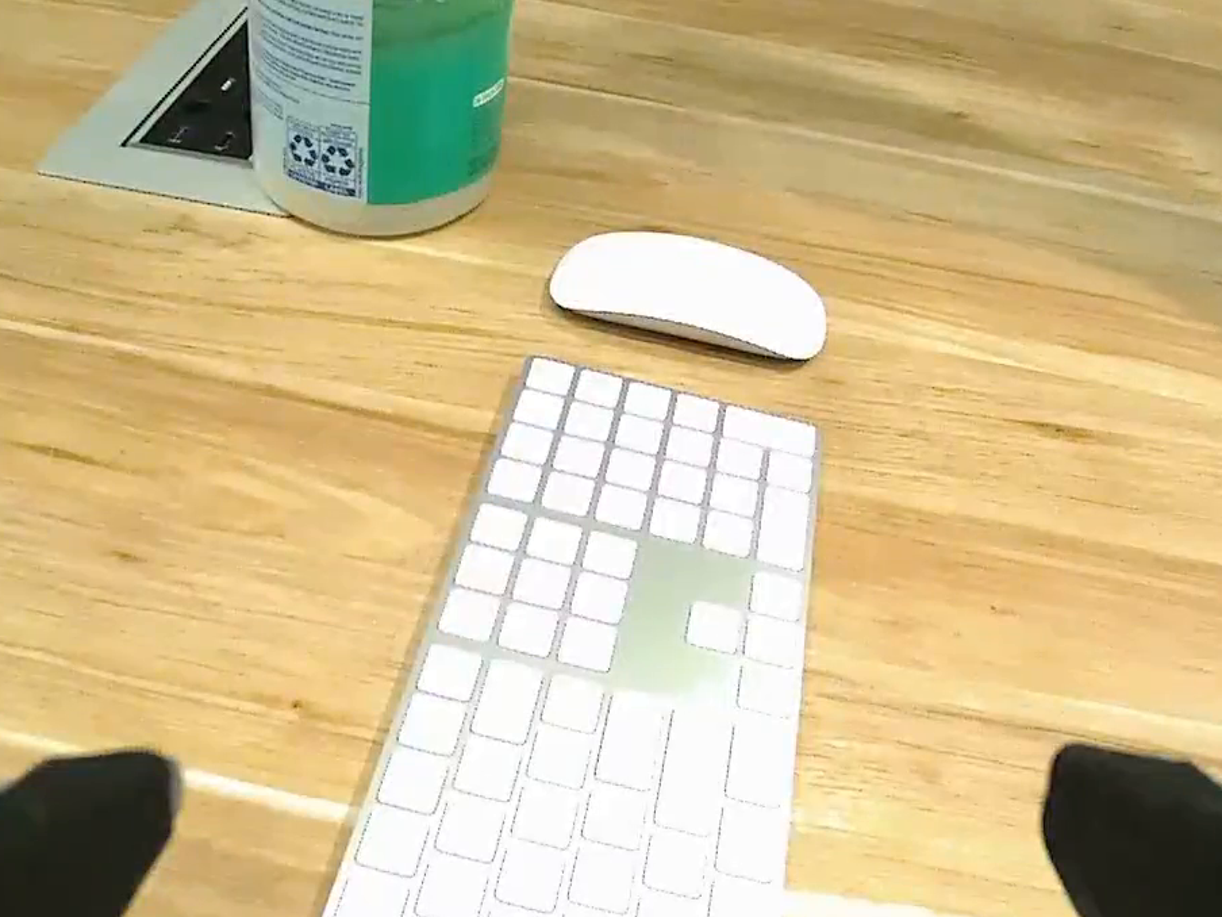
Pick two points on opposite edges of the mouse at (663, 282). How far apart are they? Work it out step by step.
True size ≈ 11.0 cm
Edge pixels: (561, 261), (824, 316)
Size in the image = √((824 − 561)² + (316 − 261)²) = 269 px
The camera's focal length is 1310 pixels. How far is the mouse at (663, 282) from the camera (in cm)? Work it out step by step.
Depth = focal length × true size ÷ size in the image = 1310 × 11.0 ÷ 269 = 53.6 cm
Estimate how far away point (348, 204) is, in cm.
54.1
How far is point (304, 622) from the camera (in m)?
0.400
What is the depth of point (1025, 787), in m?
0.387
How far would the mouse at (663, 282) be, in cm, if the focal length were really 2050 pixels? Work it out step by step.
Depth = focal length × true size ÷ size in the image = 2050 × 11.0 ÷ 269 = 83.8 cm
